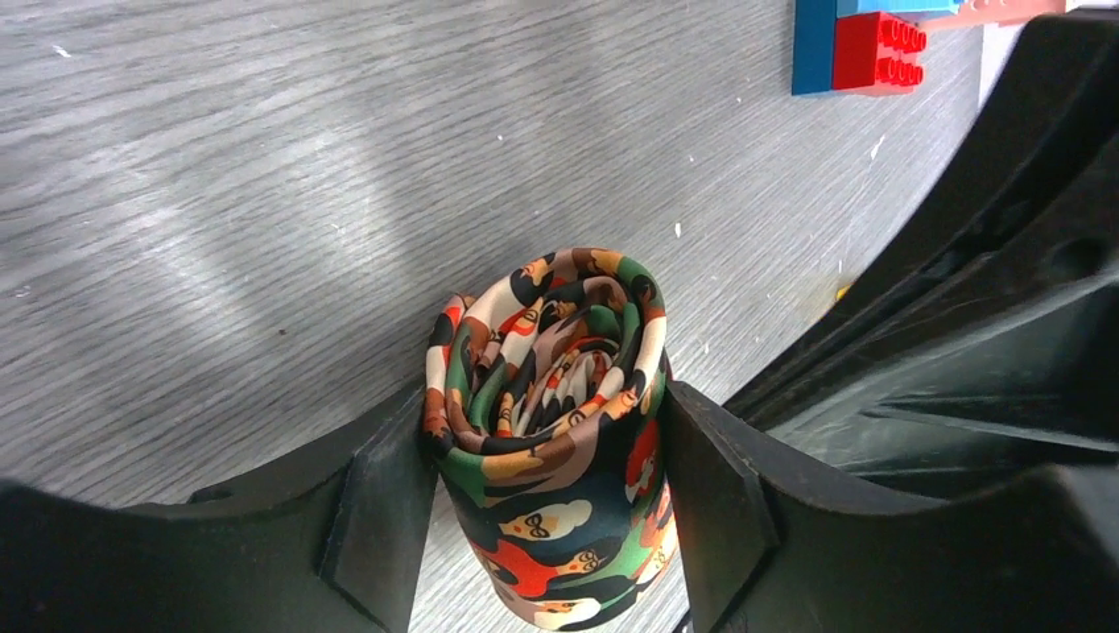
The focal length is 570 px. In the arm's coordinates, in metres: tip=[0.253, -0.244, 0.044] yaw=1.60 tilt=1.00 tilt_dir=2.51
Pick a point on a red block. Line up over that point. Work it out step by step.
Red block: at (879, 42)
Going straight down, the gripper lands at: (547, 387)
Error right in the picture ≈ 0.197 m
Error up in the picture ≈ 0.127 m
Picture right, in the arm's axes = (cos(yaw), sin(yaw)) = (cos(1.60), sin(1.60)) = (-0.029, 1.000)
Picture up, in the arm's axes = (-sin(yaw), cos(yaw)) = (-1.000, -0.029)
Move = error right × picture right + error up × picture up = 0.197 × (-0.029, 1.000) + 0.127 × (-1.000, -0.029) = (-0.133, 0.193) m
New position = tip + move = (0.253, -0.244) + (-0.133, 0.193) = (0.120, -0.051) m
Length of the move = √((-0.133)² + 0.193²) = 0.234 m
Lined up to begin with (within 0.02 m)? 0.234 ≥ 0.02, so no
